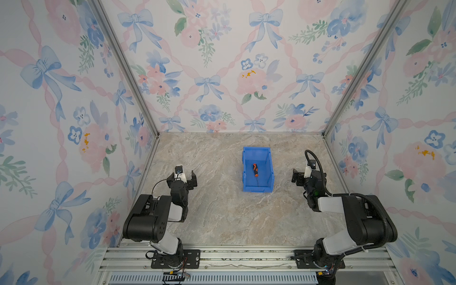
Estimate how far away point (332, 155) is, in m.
1.158
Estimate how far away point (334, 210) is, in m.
0.601
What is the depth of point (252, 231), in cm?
82.9
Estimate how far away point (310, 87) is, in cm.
99.6
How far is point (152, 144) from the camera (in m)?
1.227
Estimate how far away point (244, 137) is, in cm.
120.3
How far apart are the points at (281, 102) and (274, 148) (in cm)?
28.8
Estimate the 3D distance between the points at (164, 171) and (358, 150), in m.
1.084
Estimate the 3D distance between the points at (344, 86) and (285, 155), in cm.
49.9
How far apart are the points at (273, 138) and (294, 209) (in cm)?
48.5
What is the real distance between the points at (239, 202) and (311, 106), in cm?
72.7
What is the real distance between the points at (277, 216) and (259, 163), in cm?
30.8
